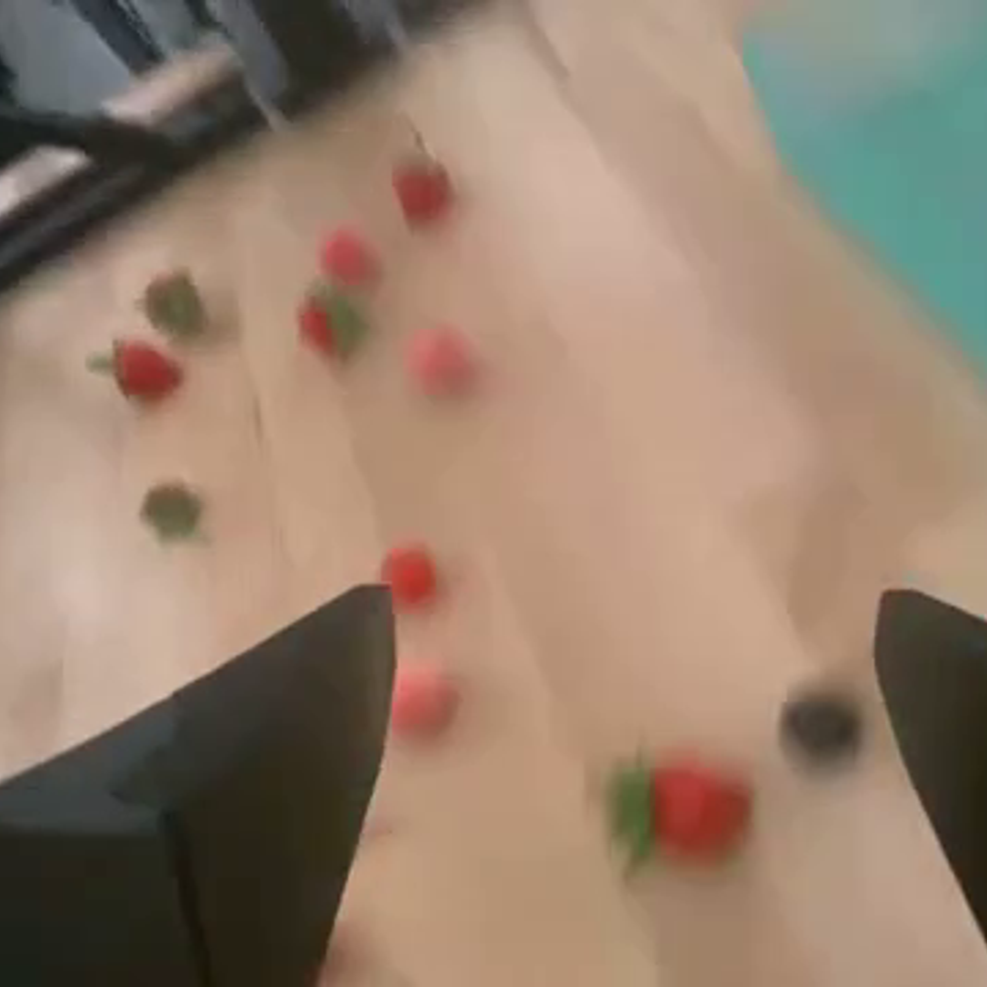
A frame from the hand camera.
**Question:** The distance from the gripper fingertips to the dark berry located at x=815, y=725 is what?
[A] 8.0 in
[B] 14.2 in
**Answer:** [A] 8.0 in

